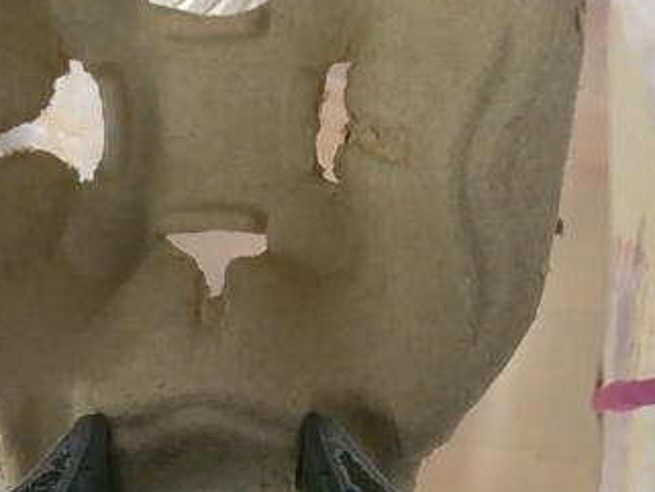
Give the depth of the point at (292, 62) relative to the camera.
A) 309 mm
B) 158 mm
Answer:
B) 158 mm
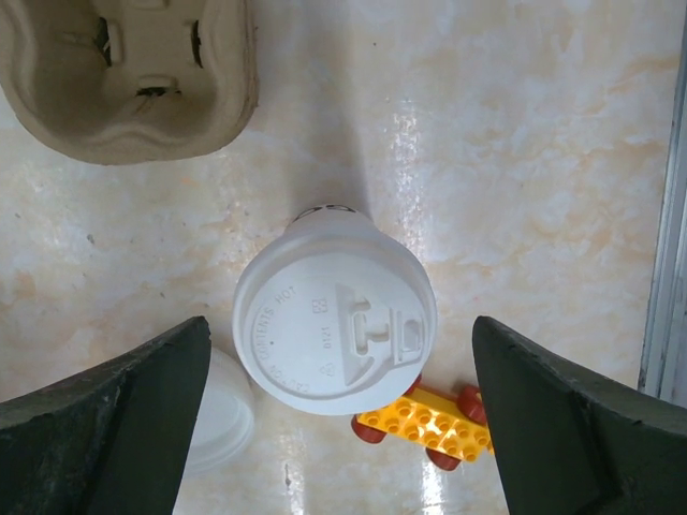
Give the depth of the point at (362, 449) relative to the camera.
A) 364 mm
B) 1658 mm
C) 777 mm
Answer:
A) 364 mm
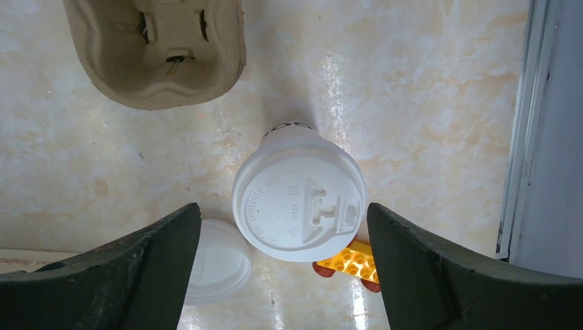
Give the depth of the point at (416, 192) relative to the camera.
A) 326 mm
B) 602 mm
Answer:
A) 326 mm
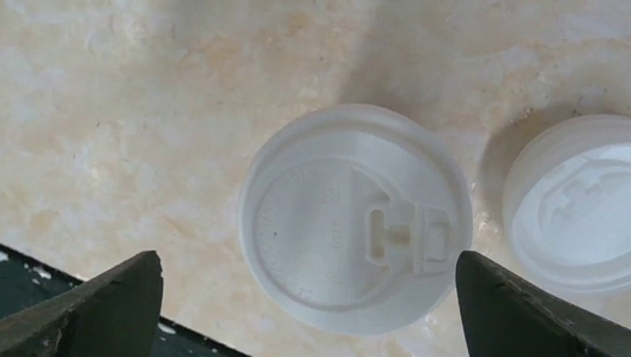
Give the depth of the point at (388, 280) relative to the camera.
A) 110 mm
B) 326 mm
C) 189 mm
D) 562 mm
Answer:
C) 189 mm
